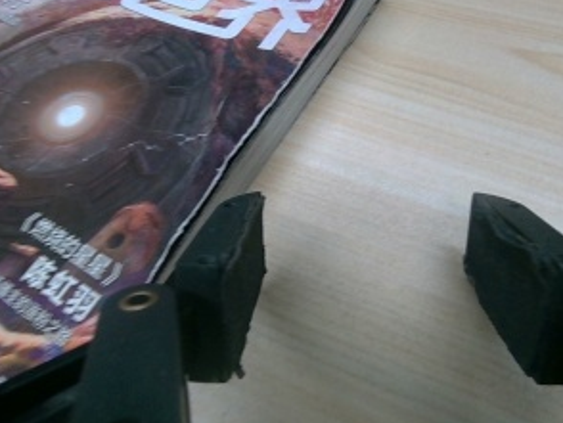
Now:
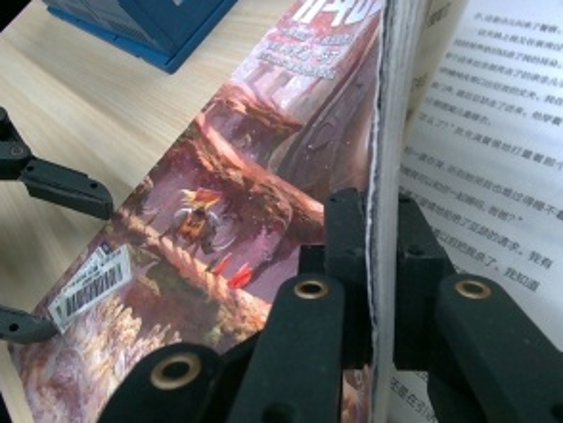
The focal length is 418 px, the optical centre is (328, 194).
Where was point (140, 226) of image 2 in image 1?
out of view
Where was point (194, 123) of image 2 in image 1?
out of view
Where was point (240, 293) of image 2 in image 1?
out of view
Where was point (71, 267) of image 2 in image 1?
out of view
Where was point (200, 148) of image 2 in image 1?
out of view
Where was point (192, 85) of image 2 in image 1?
out of view
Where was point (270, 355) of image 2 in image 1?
on the gripper
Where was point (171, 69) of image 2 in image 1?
out of view
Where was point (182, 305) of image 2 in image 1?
out of view
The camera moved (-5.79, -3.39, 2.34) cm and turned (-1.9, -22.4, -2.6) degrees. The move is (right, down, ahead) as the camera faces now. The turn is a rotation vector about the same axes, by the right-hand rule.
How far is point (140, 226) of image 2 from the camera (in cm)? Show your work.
In image 1: out of view, so can't triangulate
Depth by eye ≈ 19.3 cm
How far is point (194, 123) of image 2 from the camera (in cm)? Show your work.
In image 1: out of view, so can't triangulate
Depth by eye ≈ 21.5 cm
